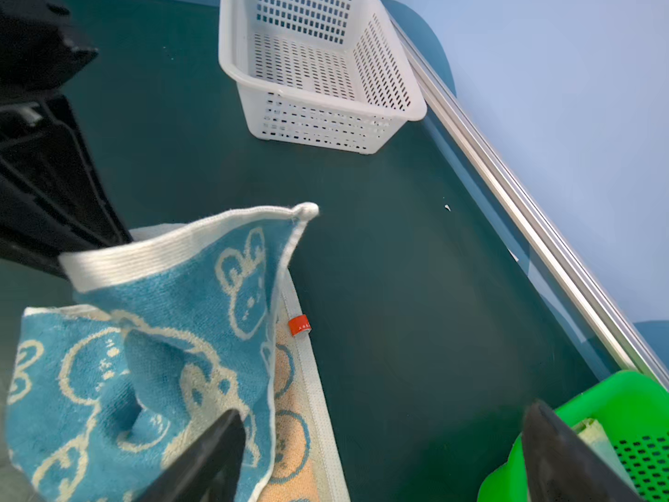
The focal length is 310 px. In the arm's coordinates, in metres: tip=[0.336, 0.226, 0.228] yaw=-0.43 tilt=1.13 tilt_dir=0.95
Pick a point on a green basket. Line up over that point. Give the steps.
Green basket: pixel (646, 423)
Spot straight below the gripper: (272, 466)
Offset right in the picture ≈ 0.378 m
Offset up in the picture ≈ 0.036 m
Picture right, in the arm's axes = (cos(yaw), sin(yaw)) = (cos(-0.43), sin(-0.43)) = (0.909, -0.417)
Picture up, in the arm's axes = (-sin(yaw), cos(yaw)) = (0.417, 0.909)
Move = offset right · picture right + offset up · picture up = 0.378 · (0.909, -0.417) + 0.036 · (0.417, 0.909) = (0.359, -0.125) m
Goal = tip + move = (0.336, 0.226) + (0.359, -0.125) = (0.695, 0.101) m
Length of the move = √(0.359² + (-0.125)²) = 0.380 m
Lined up before the move (within 0.02 m)? 0.380 ≥ 0.02, so no
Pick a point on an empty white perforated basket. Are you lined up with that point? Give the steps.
Empty white perforated basket: pixel (324, 119)
Spot straight below the gripper: (272, 466)
Offset right in the picture ≈ -0.003 m
Offset up in the picture ≈ 0.344 m
Picture right, in the arm's axes = (cos(yaw), sin(yaw)) = (cos(-0.43), sin(-0.43)) = (0.909, -0.417)
Picture up, in the arm's axes = (-sin(yaw), cos(yaw)) = (0.417, 0.909)
Move = offset right · picture right + offset up · picture up = -0.003 · (0.909, -0.417) + 0.344 · (0.417, 0.909) = (0.141, 0.314) m
Goal = tip + move = (0.336, 0.226) + (0.141, 0.314) = (0.477, 0.540) m
Length of the move = √(0.141² + 0.314²) = 0.344 m
Lined up (within 0.02 m)? 0.344 ≥ 0.02, so no
